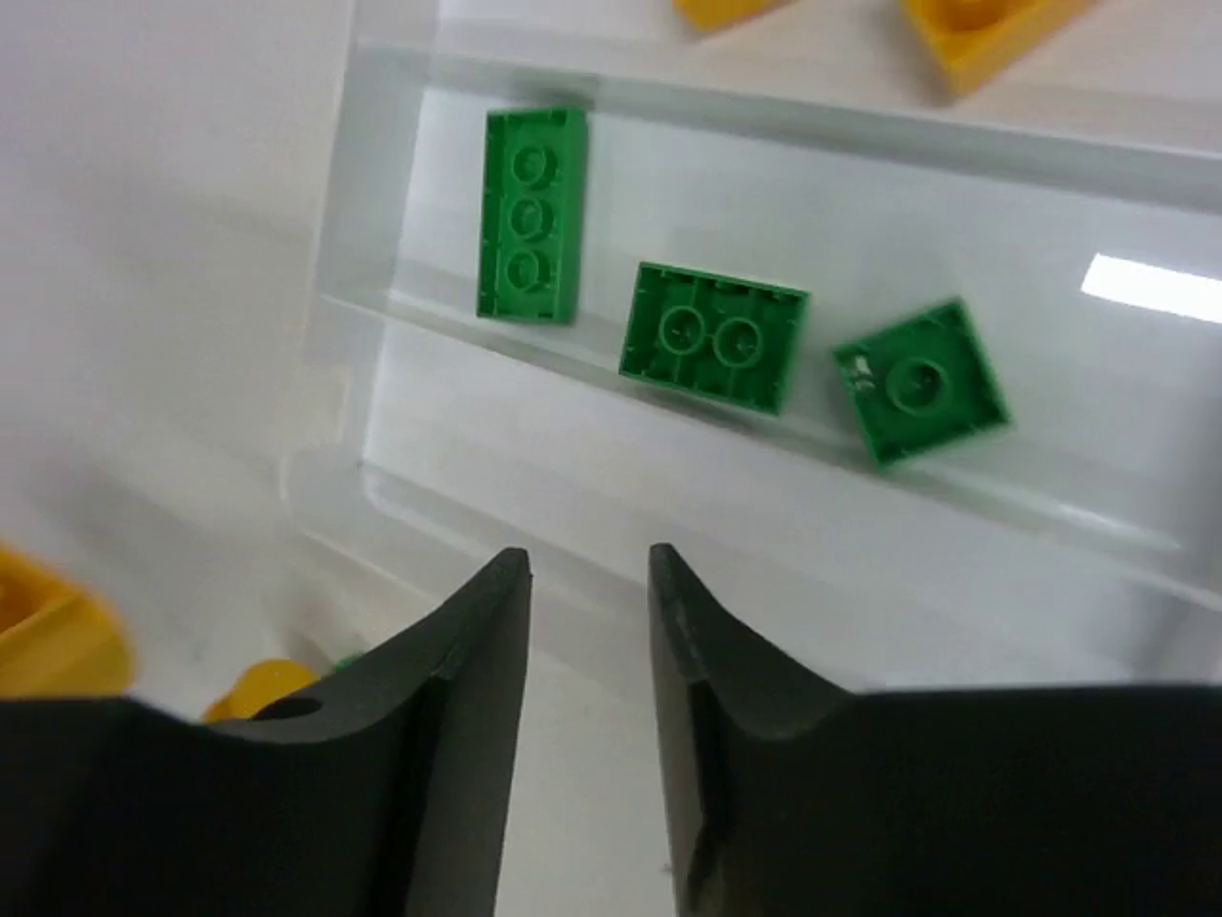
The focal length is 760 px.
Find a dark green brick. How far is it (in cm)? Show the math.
Position in the image: (919, 381)
Edge pixels: (856, 408), (987, 359)
Apparent span = √((987 − 856)² + (408 − 359)²) = 140 px
Real span ≈ 3.0 cm
Distance from the camera = focal length × real span ÷ apparent span = 760 × 3.0 ÷ 140 = 16.3 cm
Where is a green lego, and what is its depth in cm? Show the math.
Position in the image: (537, 144)
Edge pixels: (527, 319), (538, 109)
Apparent span = √((538 − 527)² + (319 − 109)²) = 210 px
Real span ≈ 6.2 cm
Distance from the camera = focal length × real span ÷ apparent span = 760 × 6.2 ÷ 210 = 22.4 cm
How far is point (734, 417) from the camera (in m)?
0.220
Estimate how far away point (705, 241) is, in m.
0.217
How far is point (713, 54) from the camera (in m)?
0.209
